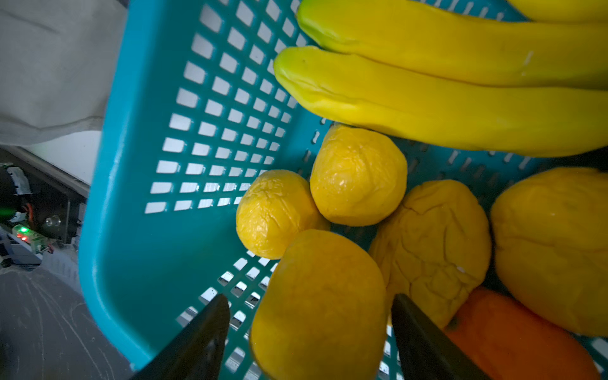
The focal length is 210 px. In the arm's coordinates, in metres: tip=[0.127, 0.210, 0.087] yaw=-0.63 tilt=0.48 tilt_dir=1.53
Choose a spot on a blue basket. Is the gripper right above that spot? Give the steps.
Blue basket: pixel (205, 123)
Where the gripper would land: (308, 306)
Error right in the picture: about -0.054 m
Error up in the picture: about 0.078 m
Picture right, in the arm's axes = (cos(yaw), sin(yaw)) = (cos(-0.63), sin(-0.63)) = (0.808, -0.589)
Picture up, in the arm's axes = (-sin(yaw), cos(yaw)) = (0.589, 0.808)
Move = error right * picture right + error up * picture up = -0.054 * (0.808, -0.589) + 0.078 * (0.589, 0.808) = (0.002, 0.095) m
Goal = tip + move = (0.127, 0.210) + (0.002, 0.095) = (0.129, 0.305) m
Distance to move = sqrt(0.002^2 + 0.095^2) = 0.095 m
Lined up (within 0.02 m)? 0.095 >= 0.02, so no
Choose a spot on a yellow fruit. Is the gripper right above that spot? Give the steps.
Yellow fruit: pixel (549, 214)
Where the gripper would land: (308, 306)
Error right in the picture: about 0.098 m
Error up in the picture: about 0.038 m
Picture right, in the arm's axes = (cos(yaw), sin(yaw)) = (cos(-0.63), sin(-0.63)) = (0.808, -0.589)
Picture up, in the arm's axes = (-sin(yaw), cos(yaw)) = (0.589, 0.808)
Move = error right * picture right + error up * picture up = 0.098 * (0.808, -0.589) + 0.038 * (0.589, 0.808) = (0.102, -0.027) m
Goal = tip + move = (0.127, 0.210) + (0.102, -0.027) = (0.229, 0.183) m
Distance to move = sqrt(0.102^2 + (-0.027)^2) = 0.106 m
Lined up (within 0.02 m)? 0.106 >= 0.02, so no
